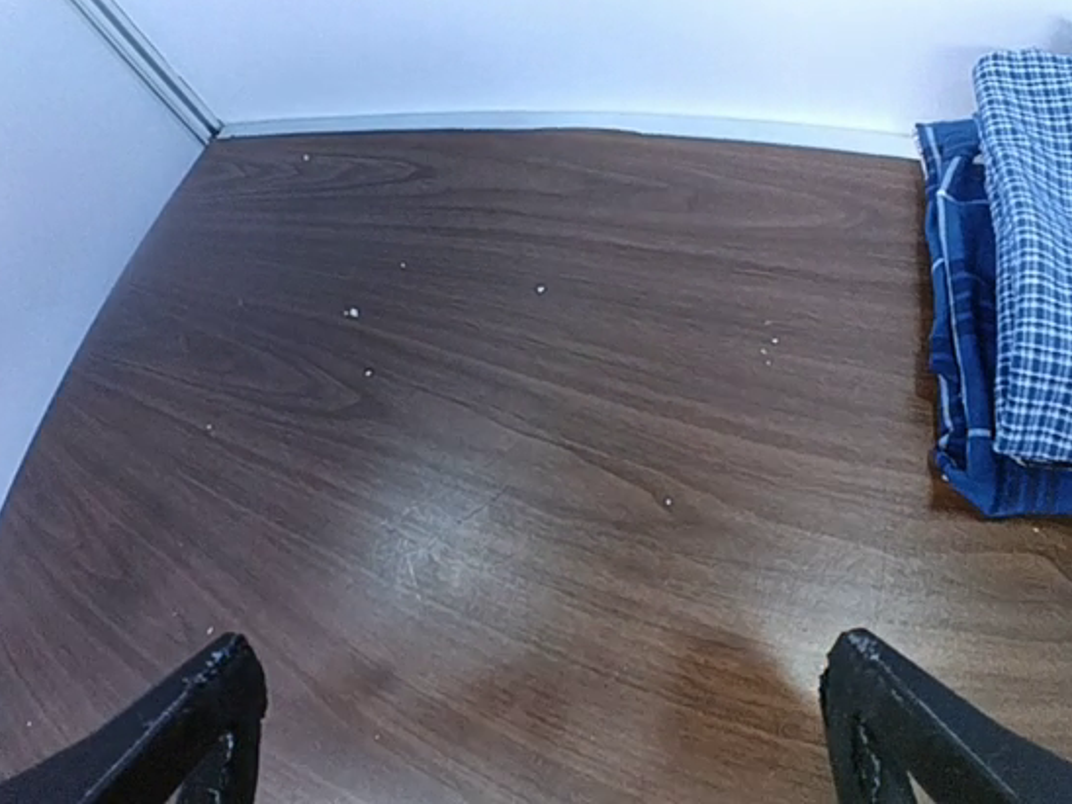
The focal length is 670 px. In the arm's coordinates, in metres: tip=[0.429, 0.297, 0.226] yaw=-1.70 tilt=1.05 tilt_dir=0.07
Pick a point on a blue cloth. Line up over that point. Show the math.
Blue cloth: at (1067, 137)
Where the gripper would land: (708, 707)
Gap right in the image ≈ 0.201 m
Gap up in the image ≈ 0.173 m
Image right, in the arm's axes = (cos(yaw), sin(yaw)) = (cos(-1.70), sin(-1.70)) = (-0.129, -0.992)
Image up, in the arm's axes = (-sin(yaw), cos(yaw)) = (0.992, -0.129)
Move = gap right · image right + gap up · image up = 0.201 · (-0.129, -0.992) + 0.173 · (0.992, -0.129) = (0.146, -0.222) m
Goal = tip + move = (0.429, 0.297) + (0.146, -0.222) = (0.575, 0.075) m
Distance to move = √(0.146² + (-0.222)²) = 0.266 m
Lined up before moving (within 0.02 m)? 0.266 ≥ 0.02, so no
